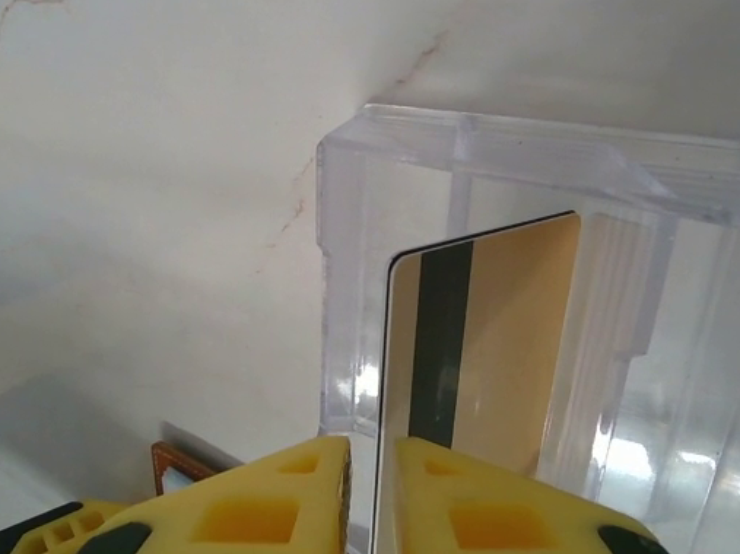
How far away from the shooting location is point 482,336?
0.373 ft

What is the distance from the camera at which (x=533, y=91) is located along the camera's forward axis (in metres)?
0.135

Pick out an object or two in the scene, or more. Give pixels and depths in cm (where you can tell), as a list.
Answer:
- gold credit card (498, 330): 11.8 cm
- clear stand (717, 388)

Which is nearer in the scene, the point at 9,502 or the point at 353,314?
the point at 353,314

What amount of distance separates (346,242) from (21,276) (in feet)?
0.650

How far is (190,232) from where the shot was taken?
21.0 centimetres

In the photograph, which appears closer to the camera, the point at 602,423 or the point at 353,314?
the point at 602,423

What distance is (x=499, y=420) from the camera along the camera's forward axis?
0.130m

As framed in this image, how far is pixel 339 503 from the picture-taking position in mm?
71

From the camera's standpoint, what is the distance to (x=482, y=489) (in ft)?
0.239

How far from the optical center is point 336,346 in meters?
0.192

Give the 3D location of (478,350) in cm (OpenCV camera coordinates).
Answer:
(2.1, 1.4, 11.4)

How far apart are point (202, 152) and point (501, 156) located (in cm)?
10.5

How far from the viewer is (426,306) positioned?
97 millimetres

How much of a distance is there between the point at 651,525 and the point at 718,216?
85mm

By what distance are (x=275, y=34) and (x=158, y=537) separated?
0.473 feet

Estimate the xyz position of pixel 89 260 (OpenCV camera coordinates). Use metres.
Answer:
(-0.123, -0.007, 0.248)

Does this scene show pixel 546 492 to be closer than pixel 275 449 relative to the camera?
Yes
